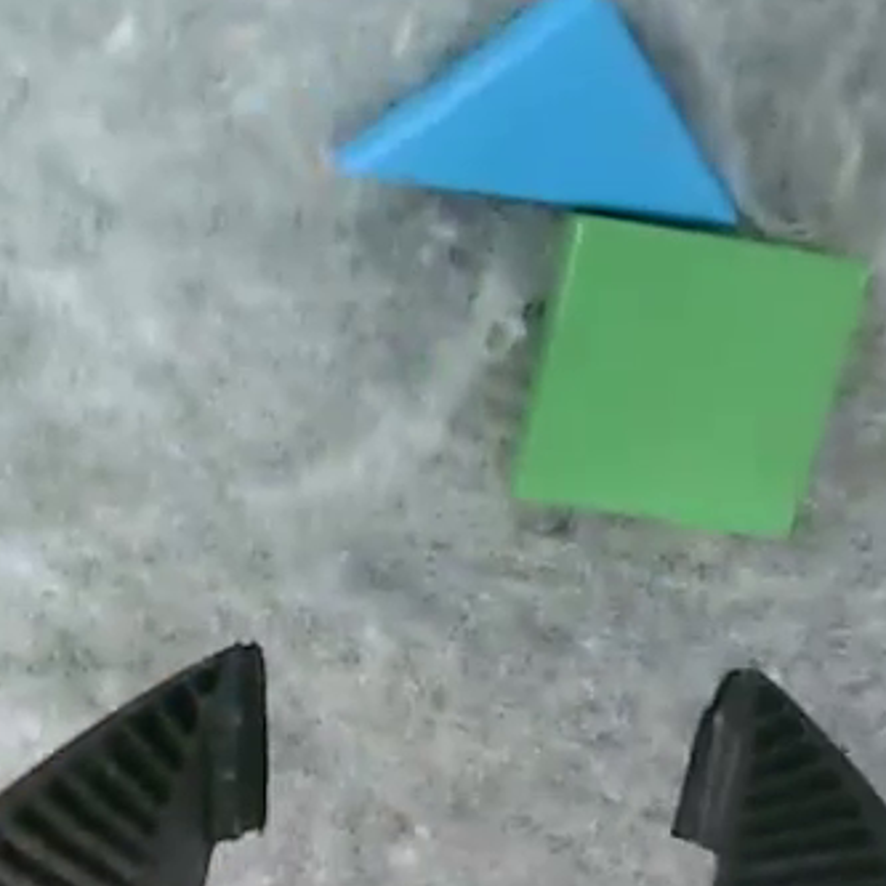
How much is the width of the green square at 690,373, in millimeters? 36 mm
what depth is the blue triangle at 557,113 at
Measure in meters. 0.140 m
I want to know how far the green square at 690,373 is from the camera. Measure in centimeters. 14.9 cm
